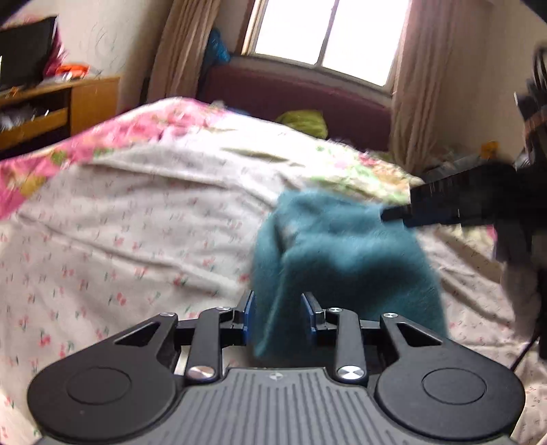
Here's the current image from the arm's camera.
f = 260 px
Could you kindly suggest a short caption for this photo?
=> A robot gripper's view of teal fabric on a floral bed.
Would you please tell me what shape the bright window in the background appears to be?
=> The window looks roughly rectangular.
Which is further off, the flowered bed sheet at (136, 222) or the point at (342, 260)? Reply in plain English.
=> In this photo, of the flowered bed sheet at (136, 222) and the point at (342, 260), the more distant one is the flowered bed sheet.
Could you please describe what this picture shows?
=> A folded teal garment or cloth lies on a bed with a floral cover, with black gripper parts in the foreground and a bright window with curtains behind.
